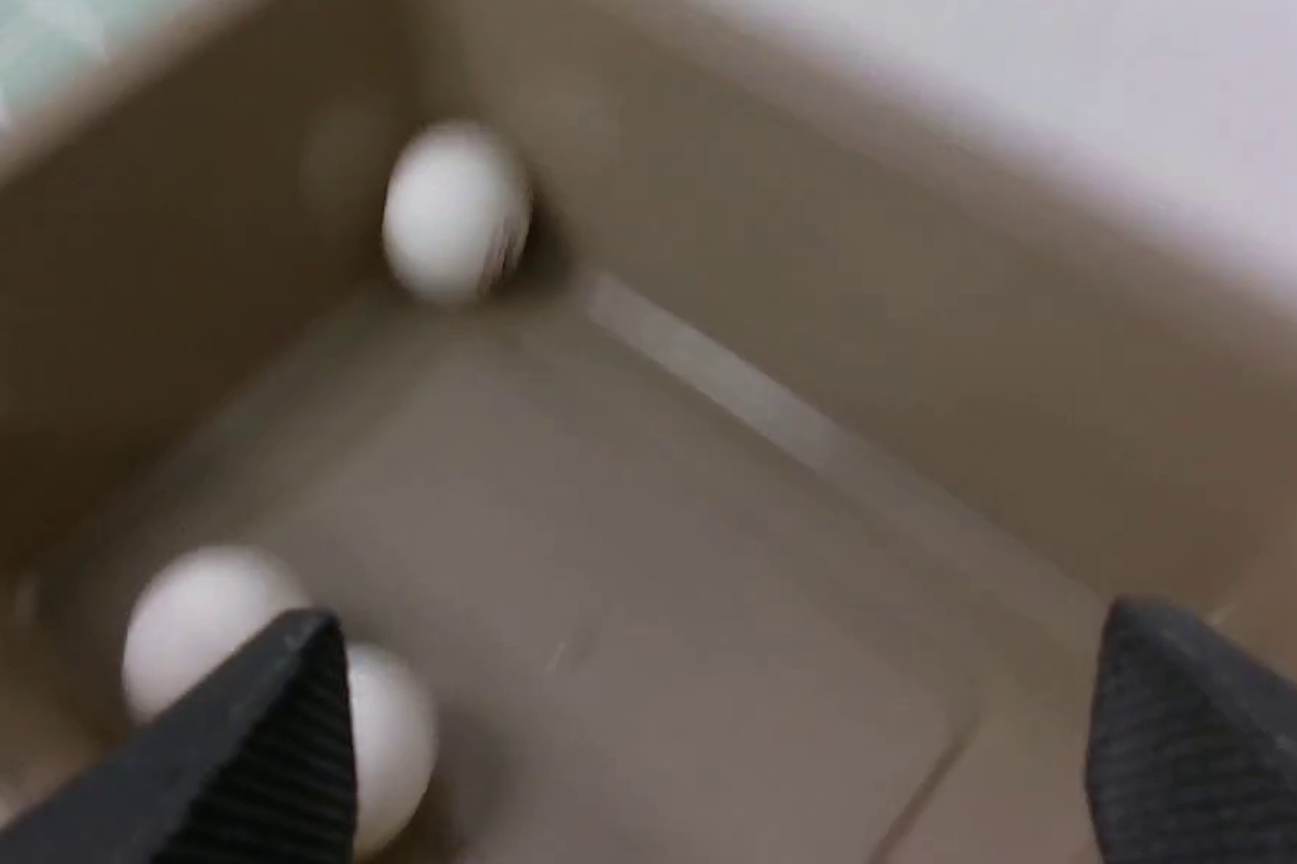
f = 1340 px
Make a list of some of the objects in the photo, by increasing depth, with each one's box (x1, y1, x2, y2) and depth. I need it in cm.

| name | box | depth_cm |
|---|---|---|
| white egg | [347, 645, 439, 860] | 25.5 |
| white egg | [382, 122, 532, 305] | 34.0 |

